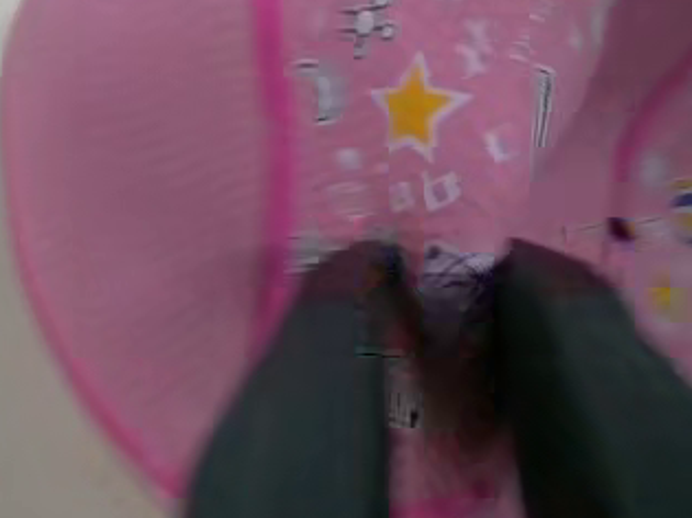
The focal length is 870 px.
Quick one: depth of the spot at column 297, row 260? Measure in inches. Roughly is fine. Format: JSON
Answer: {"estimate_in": 4}
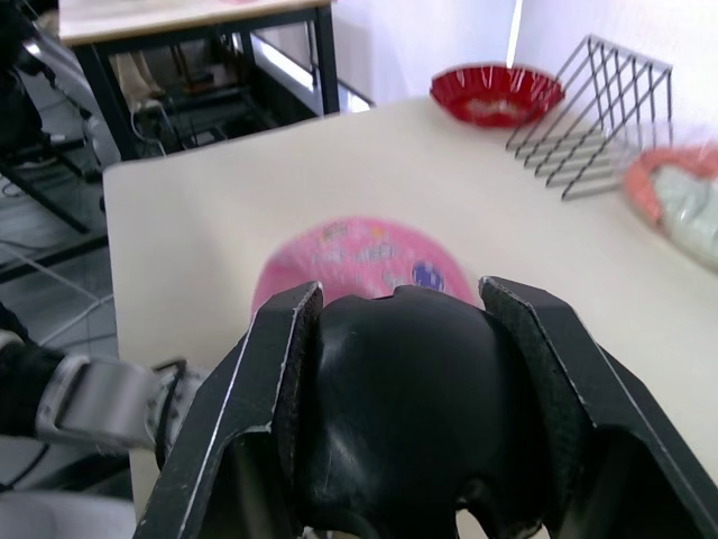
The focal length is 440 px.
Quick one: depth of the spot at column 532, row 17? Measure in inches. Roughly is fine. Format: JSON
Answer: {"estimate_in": 35}
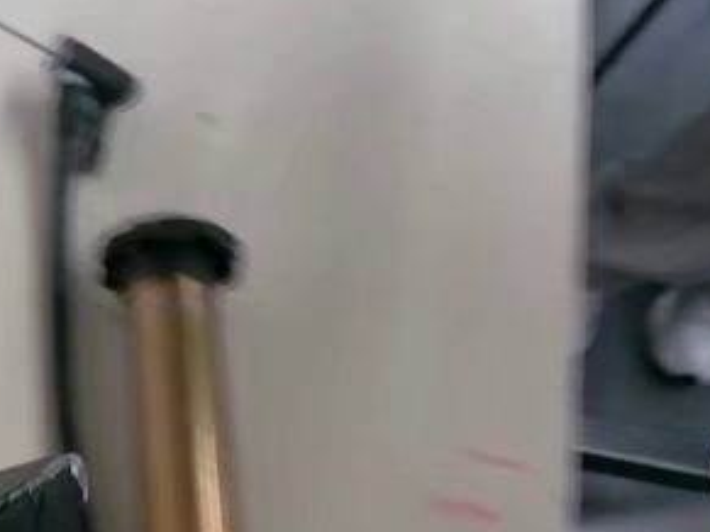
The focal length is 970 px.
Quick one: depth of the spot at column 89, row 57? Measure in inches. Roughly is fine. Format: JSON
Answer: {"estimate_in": 13}
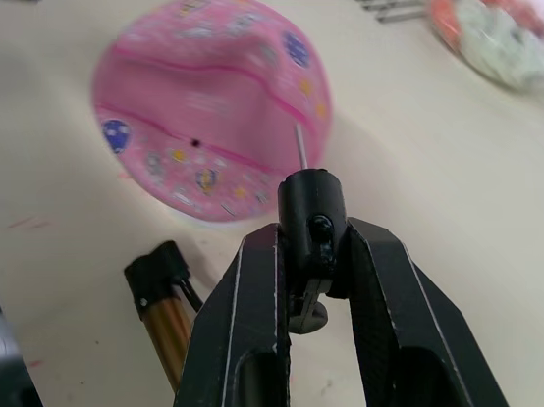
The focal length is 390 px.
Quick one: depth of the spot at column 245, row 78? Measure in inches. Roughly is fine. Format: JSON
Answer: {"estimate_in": 10}
